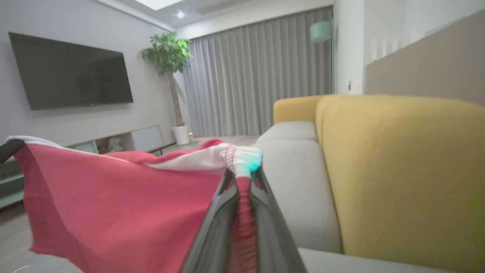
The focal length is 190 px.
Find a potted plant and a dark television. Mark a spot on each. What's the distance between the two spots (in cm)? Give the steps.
Potted plant: at (168, 57), depth ≈ 322.5 cm
Dark television: at (72, 76), depth ≈ 206.5 cm
Difference across the image ≈ 102.8 cm
Depth difference = 322.5 − 206.5 = 116.0 cm
Distance = √(difference across the image² + depth difference²) = √(102.8² + 116.0²) = 155.0 cm
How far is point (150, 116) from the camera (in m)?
3.198
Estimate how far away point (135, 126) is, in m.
2.924
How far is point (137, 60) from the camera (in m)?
2.971
